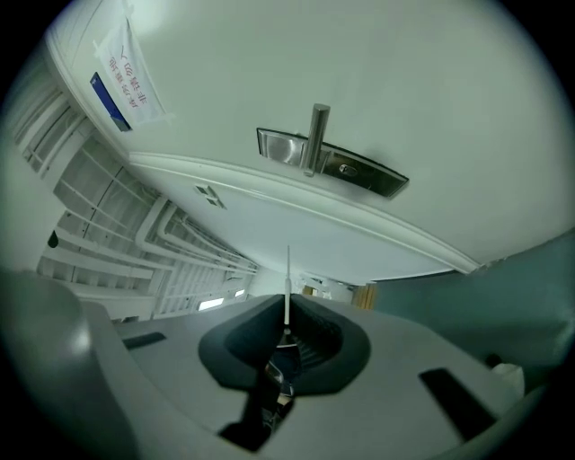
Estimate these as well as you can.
[request] Please report the distance between the lens and the spot at (174, 207).
[reply] ~1.100m.
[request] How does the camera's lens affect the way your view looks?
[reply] The wide fisheye lens bends straight edges into curves and leaves the corners of the picture dark.
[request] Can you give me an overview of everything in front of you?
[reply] A pale surface that looks like a door fills much of the view, with a metal handle on a shiny plate and a paper with red handwriting taped nearby. White beams or slats run along the left side, and a blue-green surface is on the right. My dark gripper jaws are at the bottom.
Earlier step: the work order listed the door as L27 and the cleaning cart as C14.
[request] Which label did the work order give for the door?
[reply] The work order listed the door as L27.
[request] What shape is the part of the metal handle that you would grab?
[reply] It is a straight, rod-like bar.
